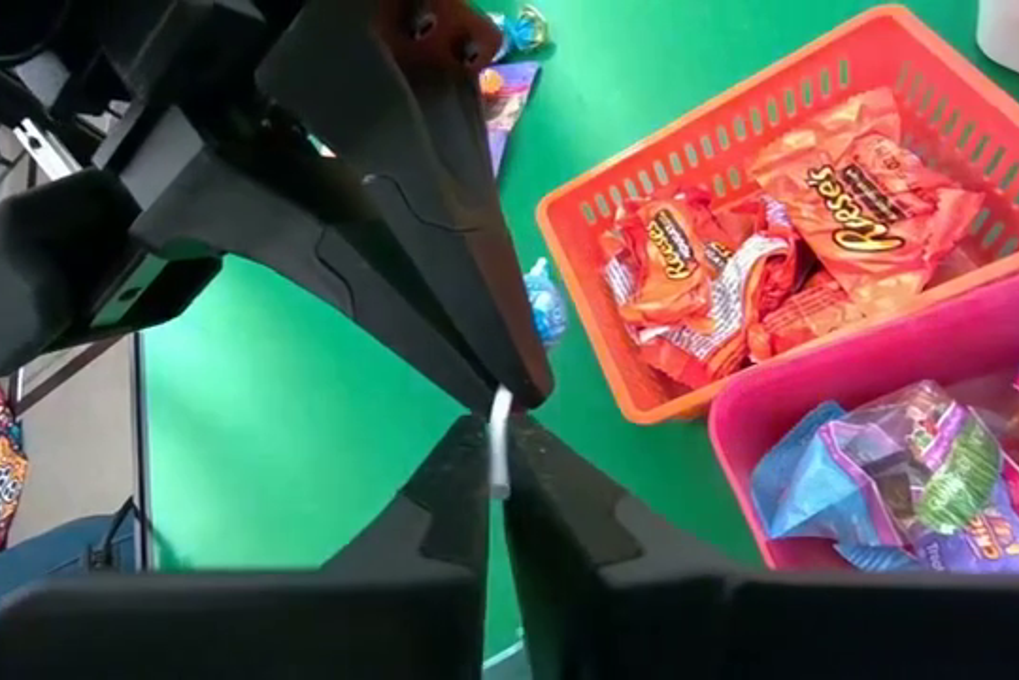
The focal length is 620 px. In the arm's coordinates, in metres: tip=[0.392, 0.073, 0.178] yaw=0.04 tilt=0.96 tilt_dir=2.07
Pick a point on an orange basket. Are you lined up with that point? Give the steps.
Orange basket: pixel (970, 131)
Where the gripper would land, going straight down: (705, 556)
Gap right in the picture ≈ 0.118 m
Gap up in the picture ≈ 0.123 m
Picture right, in the arm's axes = (cos(yaw), sin(yaw)) = (cos(0.04), sin(0.04)) = (0.999, 0.040)
Picture up, in the arm's axes = (-sin(yaw), cos(yaw)) = (-0.040, 0.999)
Move = gap right × picture right + gap up × picture up = 0.118 × (0.999, 0.040) + 0.123 × (-0.040, 0.999) = (0.113, 0.128) m
Goal = tip + move = (0.392, 0.073) + (0.113, 0.128) = (0.505, 0.201) m
Length of the move = √(0.113² + 0.128²) = 0.171 m
Lined up (within 0.02 m)? 0.171 ≥ 0.02, so no
